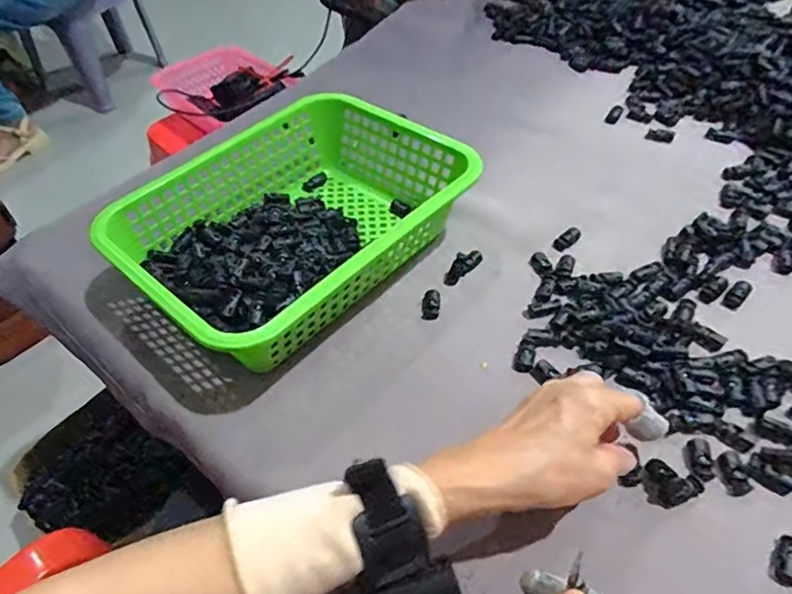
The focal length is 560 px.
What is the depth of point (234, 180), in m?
0.475
